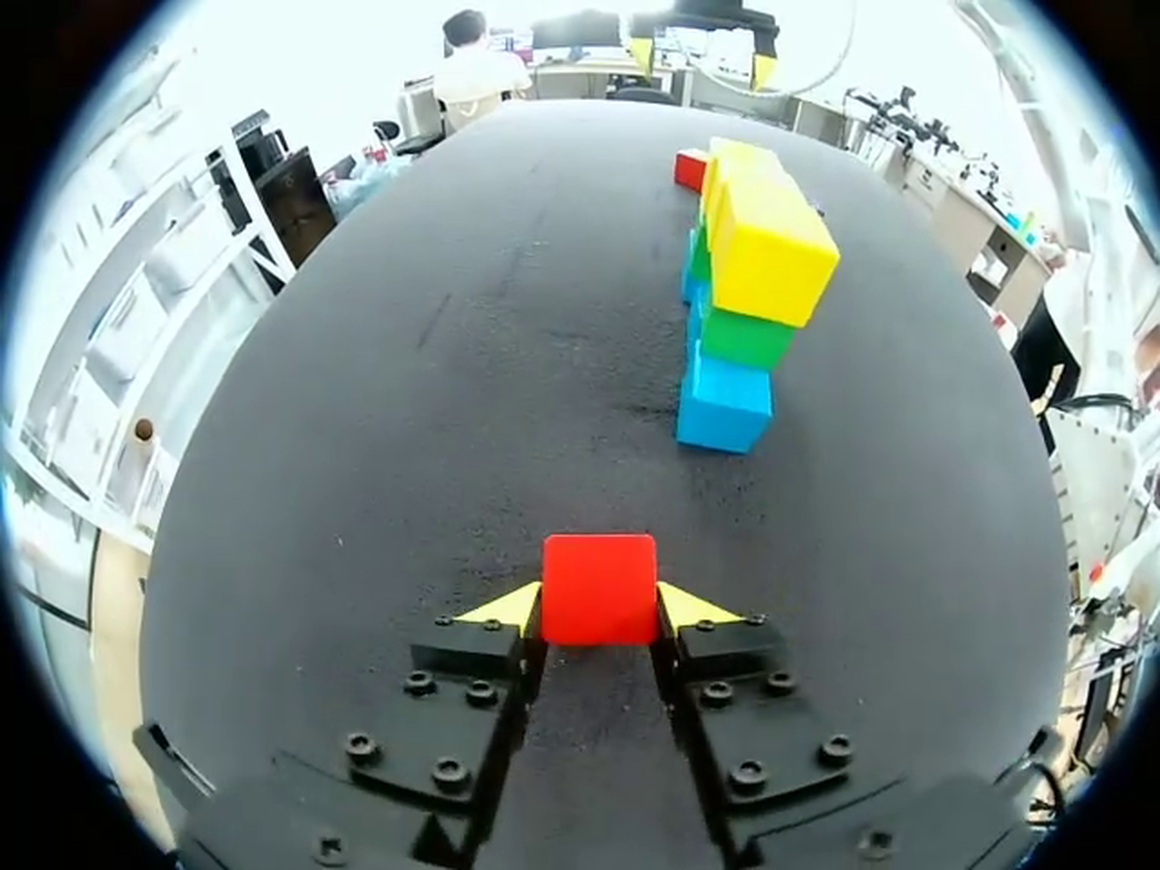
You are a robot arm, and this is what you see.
1. In the real world, how wide is the red cube at column 599, row 599?
(1) 9 mm
(2) 17 mm
(3) 55 mm
(4) 31 mm
(4) 31 mm
2. quick check: the blue cube at column 727, row 397 or the yellow cube at column 771, row 245 closer to cam?
(1) the blue cube
(2) the yellow cube
(2) the yellow cube
